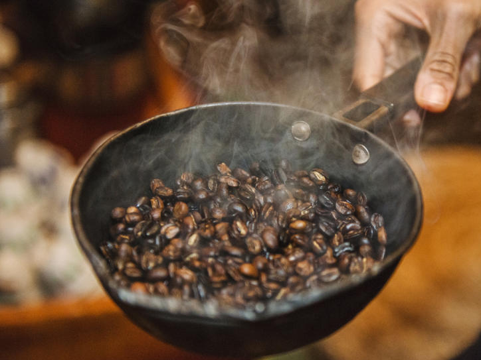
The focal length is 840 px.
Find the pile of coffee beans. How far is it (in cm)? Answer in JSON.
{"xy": [244, 234], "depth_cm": 43.4}
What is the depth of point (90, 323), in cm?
56.8
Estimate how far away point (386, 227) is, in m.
0.44
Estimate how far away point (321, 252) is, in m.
0.43
